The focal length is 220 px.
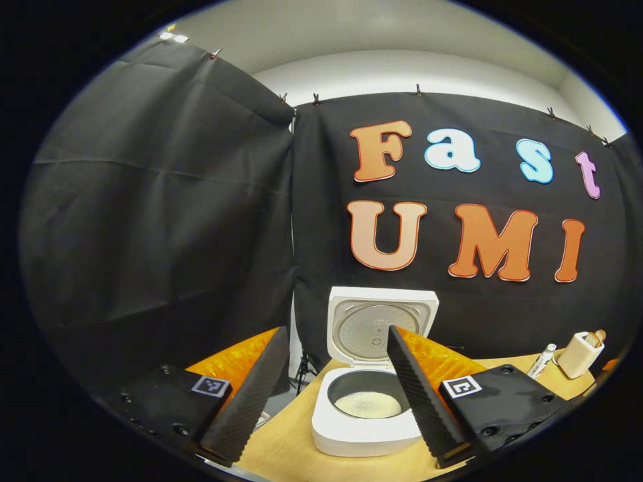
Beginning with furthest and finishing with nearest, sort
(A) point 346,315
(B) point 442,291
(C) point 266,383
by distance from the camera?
(B) point 442,291
(A) point 346,315
(C) point 266,383

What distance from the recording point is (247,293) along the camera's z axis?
30.77 inches

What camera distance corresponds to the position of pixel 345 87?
89.8cm

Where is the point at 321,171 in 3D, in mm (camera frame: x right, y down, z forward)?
(-6, -377, 977)

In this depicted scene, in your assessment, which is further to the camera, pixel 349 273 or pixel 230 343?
pixel 349 273

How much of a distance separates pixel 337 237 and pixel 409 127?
0.66 metres

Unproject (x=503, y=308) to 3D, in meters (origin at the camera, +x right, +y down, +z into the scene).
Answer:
(0.724, 0.314, 0.586)

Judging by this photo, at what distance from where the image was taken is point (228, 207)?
0.68m

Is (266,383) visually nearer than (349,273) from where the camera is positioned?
Yes

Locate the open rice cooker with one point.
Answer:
(367,428)

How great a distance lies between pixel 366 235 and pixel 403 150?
1.471 feet

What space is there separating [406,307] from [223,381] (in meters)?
0.41

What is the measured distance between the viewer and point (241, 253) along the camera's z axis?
0.76 m

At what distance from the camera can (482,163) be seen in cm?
62.3

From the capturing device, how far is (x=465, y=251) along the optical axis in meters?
0.68

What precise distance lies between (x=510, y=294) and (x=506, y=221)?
13.15 inches

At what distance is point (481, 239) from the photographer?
2.104 ft

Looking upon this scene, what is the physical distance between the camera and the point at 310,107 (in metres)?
0.98
